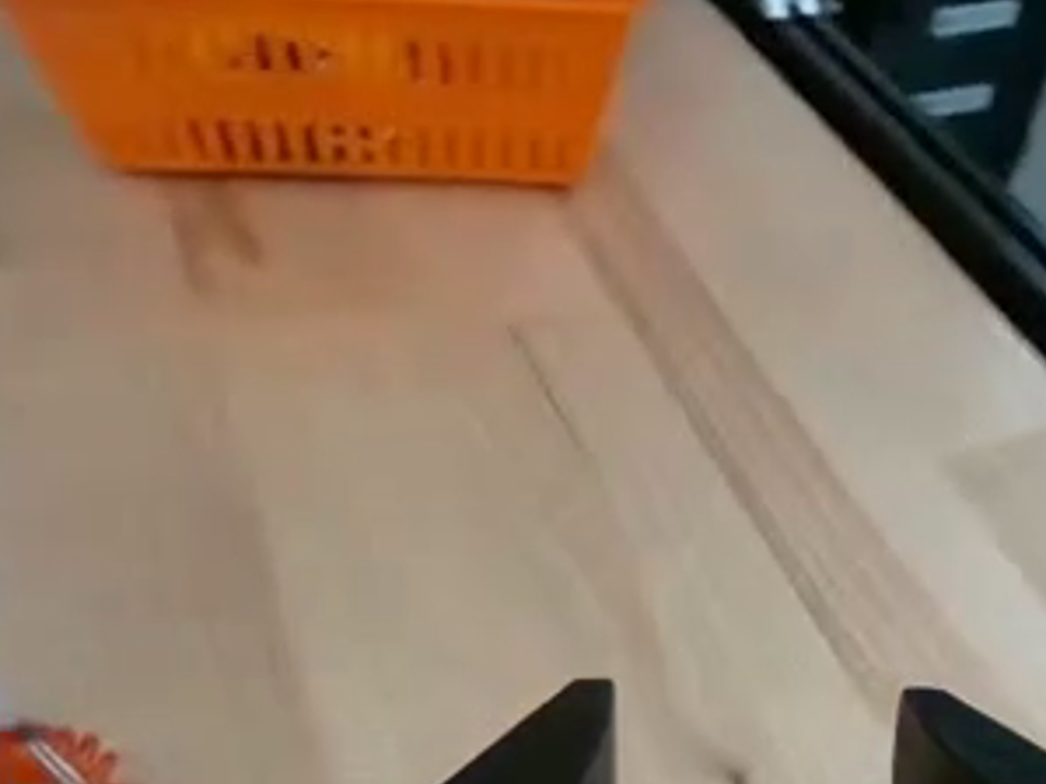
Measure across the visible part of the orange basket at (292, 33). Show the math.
Actual size ~ 13.0 cm
Edge pixels: (22, 38), (624, 38)
Apparent size = 624 - 22 = 602 px
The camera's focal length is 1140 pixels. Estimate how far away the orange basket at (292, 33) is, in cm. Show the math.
Depth = focal length * actual size / apparent size = 1140 * 13.0 / 602 = 24.6 cm
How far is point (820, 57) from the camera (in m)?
0.340
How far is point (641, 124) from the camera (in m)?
0.313
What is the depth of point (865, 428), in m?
0.241
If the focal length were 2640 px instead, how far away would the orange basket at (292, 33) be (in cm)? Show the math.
Depth = focal length * actual size / apparent size = 2640 * 13.0 / 602 = 57.0 cm
